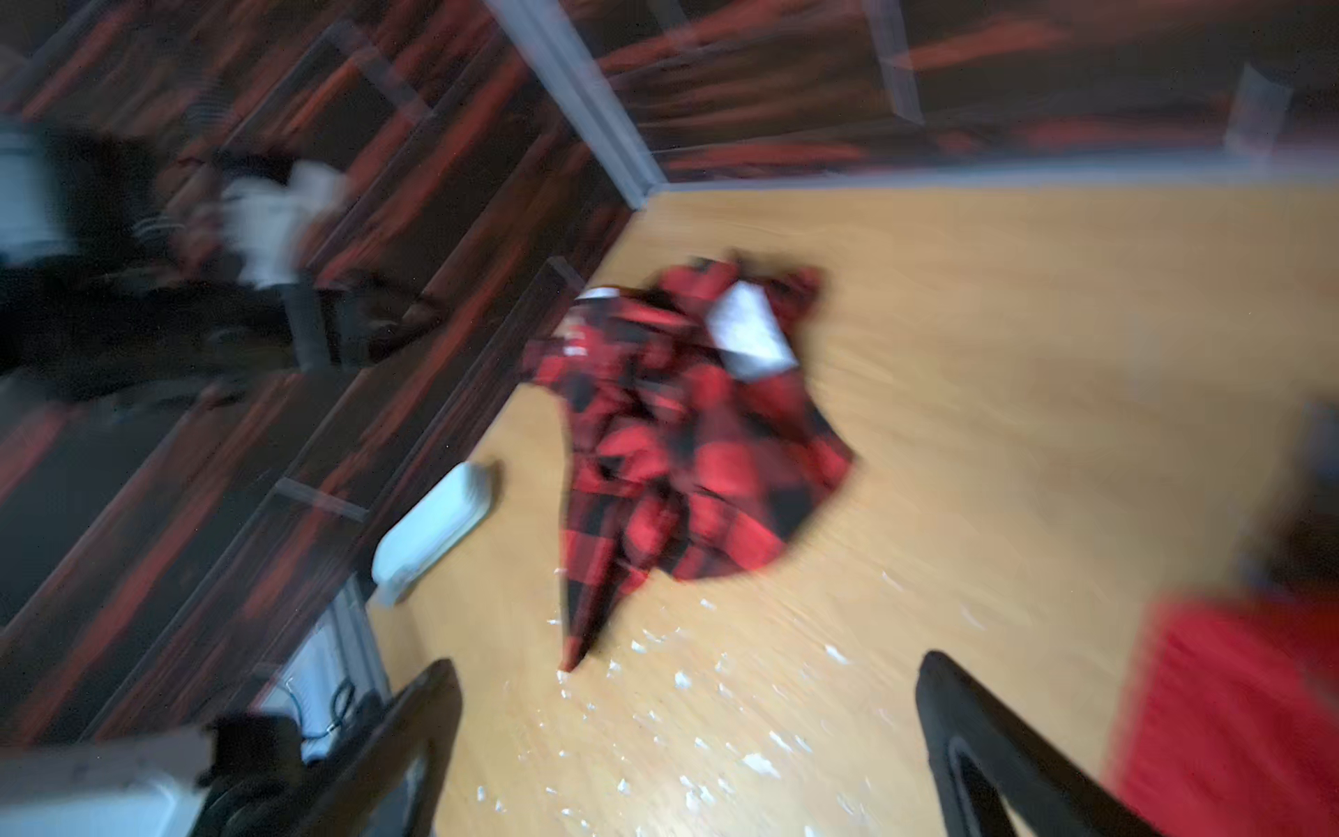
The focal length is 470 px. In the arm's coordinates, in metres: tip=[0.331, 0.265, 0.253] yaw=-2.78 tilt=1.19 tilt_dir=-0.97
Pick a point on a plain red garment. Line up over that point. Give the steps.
Plain red garment: pixel (1229, 762)
Going straight down, the gripper lands at: (900, 751)
Offset right in the image ≈ 0.132 m
Offset up in the image ≈ -0.009 m
Image right, in the arm's axes = (cos(yaw), sin(yaw)) = (cos(-2.78), sin(-2.78)) = (-0.935, -0.354)
Image up, in the arm's axes = (-sin(yaw), cos(yaw)) = (0.354, -0.935)
Move = offset right * image right + offset up * image up = 0.132 * (-0.935, -0.354) + (-0.009) * (0.354, -0.935) = (-0.127, -0.038) m
New position = tip + move = (0.331, 0.265) + (-0.127, -0.038) = (0.204, 0.227) m
Distance to move = sqrt((-0.127)^2 + (-0.038)^2) = 0.133 m
Already lined up (within 0.02 m)? 0.133 >= 0.02, so no
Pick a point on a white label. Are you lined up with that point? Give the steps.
White label: pixel (741, 323)
Going straight down, the gripper lands at: (900, 751)
Offset right in the image ≈ -0.042 m
Offset up in the image ≈ 0.294 m
Image right, in the arm's axes = (cos(yaw), sin(yaw)) = (cos(-2.78), sin(-2.78)) = (-0.935, -0.354)
Image up, in the arm's axes = (-sin(yaw), cos(yaw)) = (0.354, -0.935)
Move = offset right * image right + offset up * image up = -0.042 * (-0.935, -0.354) + 0.294 * (0.354, -0.935) = (0.143, -0.260) m
New position = tip + move = (0.331, 0.265) + (0.143, -0.260) = (0.474, 0.005) m
Distance to move = sqrt(0.143^2 + (-0.260)^2) = 0.297 m
Lined up (within 0.02 m)? 0.297 >= 0.02, so no
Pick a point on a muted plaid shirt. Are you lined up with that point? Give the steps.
Muted plaid shirt: pixel (708, 460)
Going straight down, the gripper lands at: (900, 751)
Offset right in the image ≈ -0.077 m
Offset up in the image ≈ 0.168 m
Image right, in the arm's axes = (cos(yaw), sin(yaw)) = (cos(-2.78), sin(-2.78)) = (-0.935, -0.354)
Image up, in the arm's axes = (-sin(yaw), cos(yaw)) = (0.354, -0.935)
Move = offset right * image right + offset up * image up = -0.077 * (-0.935, -0.354) + 0.168 * (0.354, -0.935) = (0.131, -0.130) m
New position = tip + move = (0.331, 0.265) + (0.131, -0.130) = (0.462, 0.135) m
Distance to move = sqrt(0.131^2 + (-0.130)^2) = 0.185 m
Lined up (within 0.02 m)? 0.185 >= 0.02, so no
